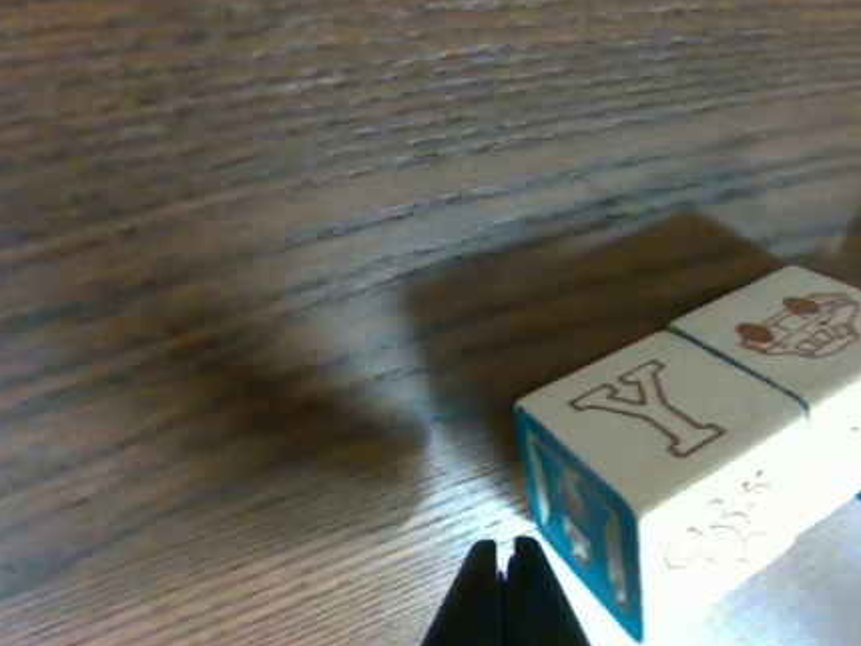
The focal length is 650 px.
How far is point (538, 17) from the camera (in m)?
0.079
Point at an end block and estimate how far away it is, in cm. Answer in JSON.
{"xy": [661, 484], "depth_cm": 8.4}
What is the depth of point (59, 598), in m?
0.078
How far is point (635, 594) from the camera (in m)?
0.089
